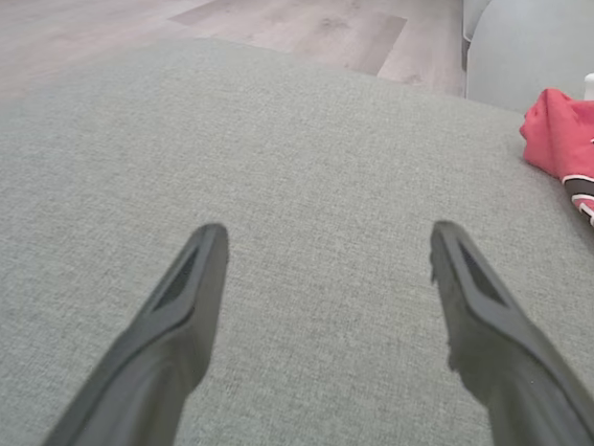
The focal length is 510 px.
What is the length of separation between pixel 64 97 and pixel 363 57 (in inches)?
58.96

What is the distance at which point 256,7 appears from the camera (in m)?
2.008

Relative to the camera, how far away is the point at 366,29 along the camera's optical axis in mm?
2006

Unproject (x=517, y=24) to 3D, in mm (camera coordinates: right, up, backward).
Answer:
(477, 431, -1058)

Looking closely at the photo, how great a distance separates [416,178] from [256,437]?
0.632 feet

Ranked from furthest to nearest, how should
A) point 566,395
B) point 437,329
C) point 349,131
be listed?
point 349,131 > point 437,329 > point 566,395

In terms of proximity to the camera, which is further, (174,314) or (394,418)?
(394,418)

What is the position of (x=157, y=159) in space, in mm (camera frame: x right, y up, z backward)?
(-83, 38, -308)

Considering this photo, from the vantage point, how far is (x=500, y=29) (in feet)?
3.760

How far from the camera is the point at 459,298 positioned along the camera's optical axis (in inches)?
3.48

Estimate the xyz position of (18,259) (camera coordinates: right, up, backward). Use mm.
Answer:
(-127, -16, -239)

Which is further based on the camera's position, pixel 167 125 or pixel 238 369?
pixel 167 125

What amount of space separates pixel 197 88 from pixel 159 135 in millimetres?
85

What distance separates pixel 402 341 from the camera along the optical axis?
0.223 meters

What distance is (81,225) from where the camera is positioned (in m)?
0.257

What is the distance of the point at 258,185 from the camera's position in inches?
11.68

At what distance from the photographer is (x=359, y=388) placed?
0.206m

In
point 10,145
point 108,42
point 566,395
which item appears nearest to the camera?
point 566,395

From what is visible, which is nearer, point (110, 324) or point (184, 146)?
point (110, 324)

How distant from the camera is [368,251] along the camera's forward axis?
0.859 ft

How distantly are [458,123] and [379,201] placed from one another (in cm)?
16.1

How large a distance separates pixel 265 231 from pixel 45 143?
0.154 metres

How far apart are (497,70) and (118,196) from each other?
854 millimetres
